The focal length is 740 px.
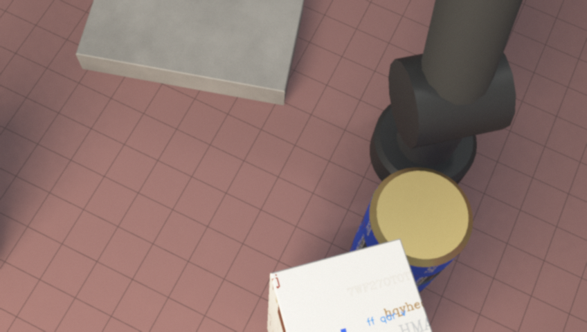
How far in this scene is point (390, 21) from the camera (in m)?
0.656

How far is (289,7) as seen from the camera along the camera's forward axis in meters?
0.626

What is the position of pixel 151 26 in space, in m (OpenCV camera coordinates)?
(-0.118, -0.116, 0.614)

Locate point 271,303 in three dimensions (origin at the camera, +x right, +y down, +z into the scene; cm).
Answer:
(-1.3, 8.1, 43.7)

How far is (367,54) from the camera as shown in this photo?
64.3cm

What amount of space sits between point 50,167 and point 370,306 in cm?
32.6

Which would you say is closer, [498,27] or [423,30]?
[498,27]

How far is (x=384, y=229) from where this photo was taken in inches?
18.06

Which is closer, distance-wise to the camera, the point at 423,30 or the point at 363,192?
the point at 363,192

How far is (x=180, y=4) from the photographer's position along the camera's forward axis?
0.623m

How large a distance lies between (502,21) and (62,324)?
37.6 centimetres

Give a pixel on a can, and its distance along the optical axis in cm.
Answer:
(419,220), 46.2 cm

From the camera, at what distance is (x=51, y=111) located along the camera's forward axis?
61.1cm

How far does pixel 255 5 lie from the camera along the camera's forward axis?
24.63 inches

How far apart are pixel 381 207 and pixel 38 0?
376mm

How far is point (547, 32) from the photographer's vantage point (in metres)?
0.659

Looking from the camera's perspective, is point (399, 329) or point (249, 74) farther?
point (249, 74)

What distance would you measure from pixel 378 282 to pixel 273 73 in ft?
0.872
